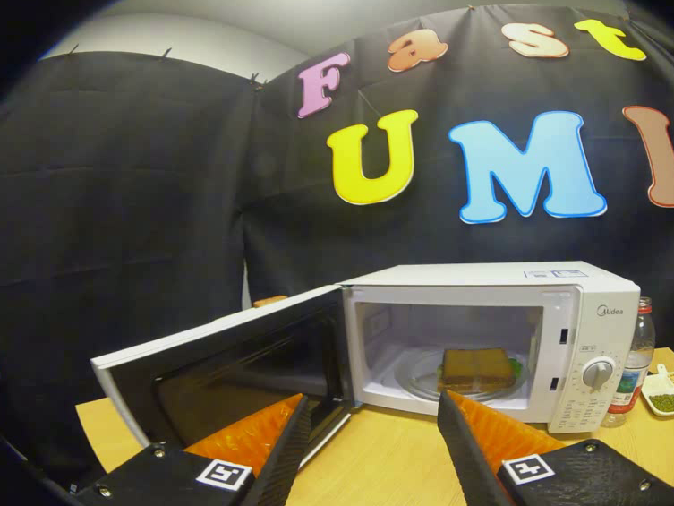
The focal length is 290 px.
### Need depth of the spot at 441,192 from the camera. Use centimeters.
67.3 cm.

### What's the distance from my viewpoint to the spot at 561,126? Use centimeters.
46.7 cm or so.

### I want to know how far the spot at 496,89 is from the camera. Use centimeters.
It's about 56.7 cm away.

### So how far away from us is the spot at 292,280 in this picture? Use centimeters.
The depth is 100.1 cm.

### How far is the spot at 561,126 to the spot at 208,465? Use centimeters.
Best guess: 80.3 cm.

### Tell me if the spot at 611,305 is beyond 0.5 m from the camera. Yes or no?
no

